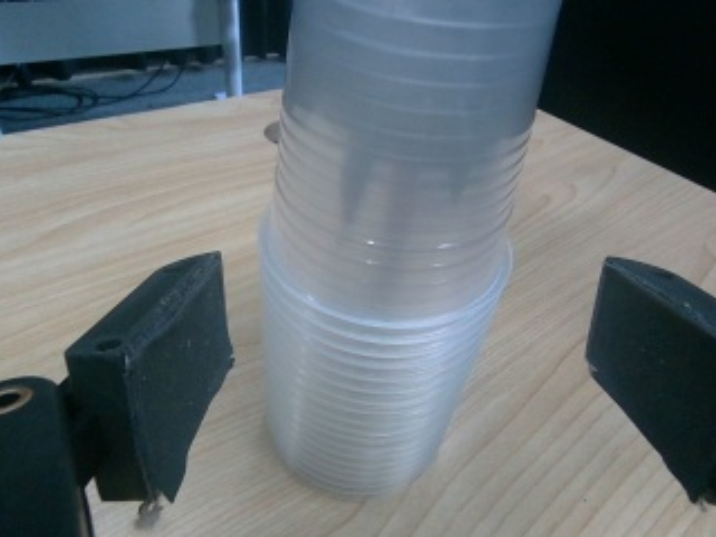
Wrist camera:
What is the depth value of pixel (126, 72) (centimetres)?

The camera is 193.7 centimetres from pixel (126, 72).

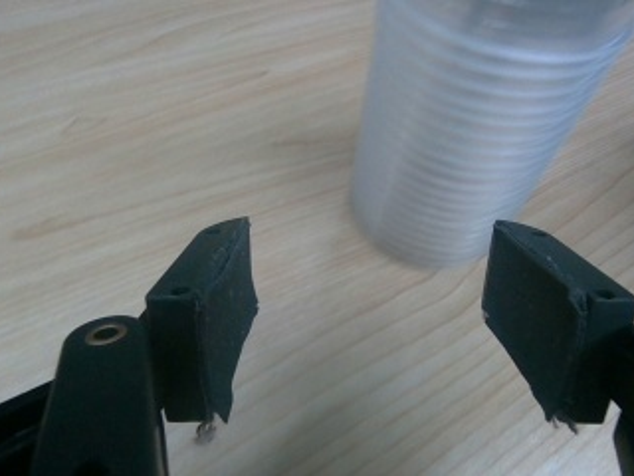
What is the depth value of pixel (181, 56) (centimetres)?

The camera is 25.6 centimetres from pixel (181, 56).

